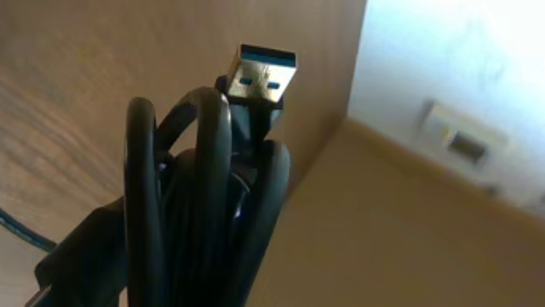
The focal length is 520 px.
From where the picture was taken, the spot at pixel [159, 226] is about 87 mm away.
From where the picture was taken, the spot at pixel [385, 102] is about 987 mm away.
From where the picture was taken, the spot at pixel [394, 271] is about 1055 mm away.
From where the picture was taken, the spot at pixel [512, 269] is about 1043 mm away.
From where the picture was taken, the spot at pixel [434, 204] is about 1090 mm away.
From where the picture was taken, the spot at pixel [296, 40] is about 560 mm away.
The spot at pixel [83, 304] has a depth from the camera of 136 mm.
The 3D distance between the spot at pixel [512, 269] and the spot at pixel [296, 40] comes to 724 mm.
